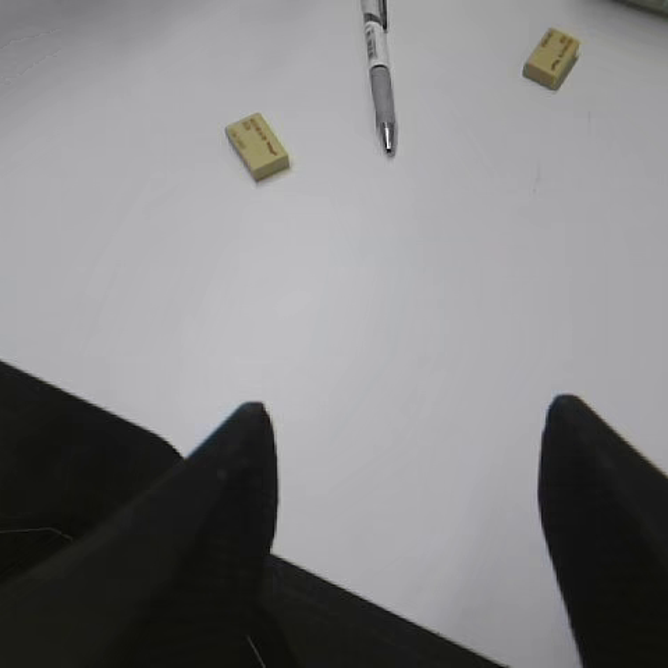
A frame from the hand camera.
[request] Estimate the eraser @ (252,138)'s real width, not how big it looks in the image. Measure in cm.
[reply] 2.1 cm
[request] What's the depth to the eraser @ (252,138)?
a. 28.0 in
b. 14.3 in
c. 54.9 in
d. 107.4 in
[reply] b. 14.3 in
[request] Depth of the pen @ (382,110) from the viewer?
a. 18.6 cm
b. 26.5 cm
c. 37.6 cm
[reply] c. 37.6 cm
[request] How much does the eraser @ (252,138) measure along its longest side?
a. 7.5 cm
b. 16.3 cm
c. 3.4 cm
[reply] c. 3.4 cm
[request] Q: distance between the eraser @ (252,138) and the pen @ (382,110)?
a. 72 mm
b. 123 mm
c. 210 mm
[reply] a. 72 mm
